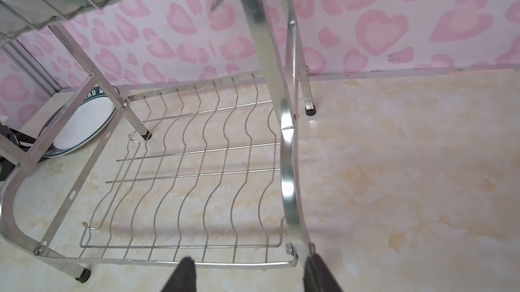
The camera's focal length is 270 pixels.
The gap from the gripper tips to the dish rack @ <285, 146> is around 12.2 centimetres.
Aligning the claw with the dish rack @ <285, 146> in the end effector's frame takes 3.1 centimetres to the right and 2.5 centimetres down.
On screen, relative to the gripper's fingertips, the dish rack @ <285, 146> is higher.
